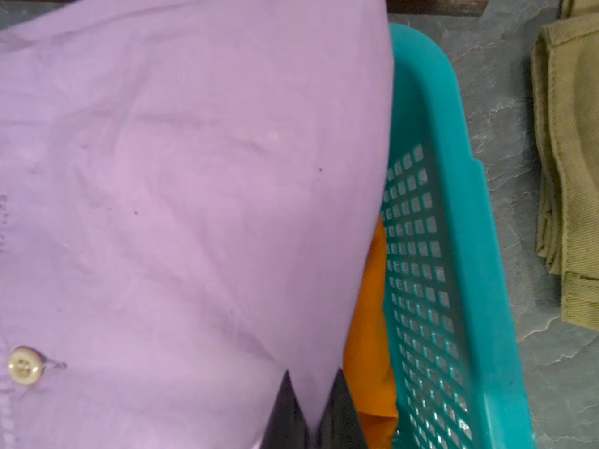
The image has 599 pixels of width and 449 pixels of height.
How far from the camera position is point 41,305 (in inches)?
4.27

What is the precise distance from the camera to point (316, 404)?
78 millimetres

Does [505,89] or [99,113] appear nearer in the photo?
[99,113]

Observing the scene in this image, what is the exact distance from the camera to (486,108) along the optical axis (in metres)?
0.215

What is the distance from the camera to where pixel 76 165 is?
10.6 cm

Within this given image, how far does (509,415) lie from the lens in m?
0.105

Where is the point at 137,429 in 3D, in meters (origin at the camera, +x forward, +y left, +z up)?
(0.103, 0.055, -0.064)

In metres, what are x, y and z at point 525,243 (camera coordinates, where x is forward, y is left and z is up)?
(0.207, -0.158, -0.012)

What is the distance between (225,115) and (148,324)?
0.070 metres

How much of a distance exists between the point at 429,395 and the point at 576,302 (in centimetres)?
11.0

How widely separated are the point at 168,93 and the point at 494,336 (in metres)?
0.139

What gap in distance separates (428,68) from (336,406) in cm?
11.2

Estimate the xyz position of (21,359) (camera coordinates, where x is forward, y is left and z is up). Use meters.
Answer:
(0.109, 0.098, -0.045)

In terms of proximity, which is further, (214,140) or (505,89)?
(505,89)

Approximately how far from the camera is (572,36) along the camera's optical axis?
18.7 cm

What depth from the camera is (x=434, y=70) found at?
11.3cm

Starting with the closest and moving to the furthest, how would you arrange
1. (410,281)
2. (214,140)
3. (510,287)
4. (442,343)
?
(214,140) < (442,343) < (410,281) < (510,287)

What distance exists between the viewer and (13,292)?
0.109 metres

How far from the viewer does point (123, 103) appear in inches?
4.11

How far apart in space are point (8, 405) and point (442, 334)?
171 mm

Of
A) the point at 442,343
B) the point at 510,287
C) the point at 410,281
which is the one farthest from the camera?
the point at 510,287

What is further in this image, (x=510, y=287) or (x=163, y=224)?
(x=510, y=287)

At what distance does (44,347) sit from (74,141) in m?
0.069
